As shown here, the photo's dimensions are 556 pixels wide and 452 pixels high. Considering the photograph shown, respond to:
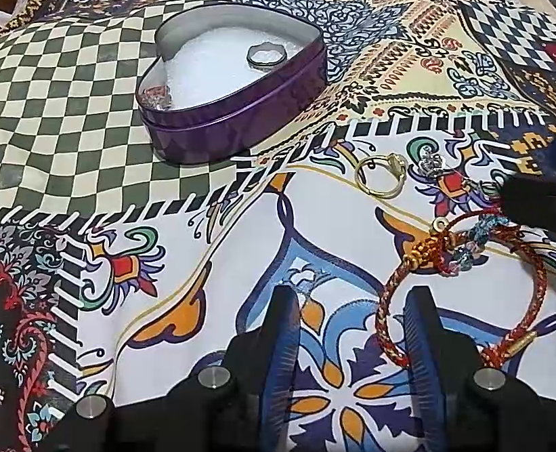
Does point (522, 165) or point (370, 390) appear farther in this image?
point (522, 165)

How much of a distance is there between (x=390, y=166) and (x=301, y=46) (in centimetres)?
9.4

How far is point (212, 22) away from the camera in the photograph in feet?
0.77

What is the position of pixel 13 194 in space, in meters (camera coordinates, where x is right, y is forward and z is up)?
(-0.135, 0.179, 0.013)

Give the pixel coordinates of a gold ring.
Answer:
(382, 173)

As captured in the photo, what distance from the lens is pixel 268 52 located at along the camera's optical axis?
21.2 centimetres

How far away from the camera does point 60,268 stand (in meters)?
0.16

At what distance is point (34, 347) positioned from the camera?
0.14 metres

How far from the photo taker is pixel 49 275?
0.517ft

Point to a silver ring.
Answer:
[267, 56]

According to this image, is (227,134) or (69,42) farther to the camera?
(69,42)

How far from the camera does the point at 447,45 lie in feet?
0.74

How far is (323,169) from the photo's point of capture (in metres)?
0.16

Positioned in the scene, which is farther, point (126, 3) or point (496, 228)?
point (126, 3)

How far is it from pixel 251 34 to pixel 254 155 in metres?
0.08

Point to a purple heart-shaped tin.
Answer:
(235, 85)

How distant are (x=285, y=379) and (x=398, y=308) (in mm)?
45

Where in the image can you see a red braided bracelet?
(461, 294)

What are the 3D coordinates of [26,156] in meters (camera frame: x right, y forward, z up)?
(-0.140, 0.196, 0.034)

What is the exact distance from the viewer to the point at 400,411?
0.10 metres

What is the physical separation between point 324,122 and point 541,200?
10.2 cm
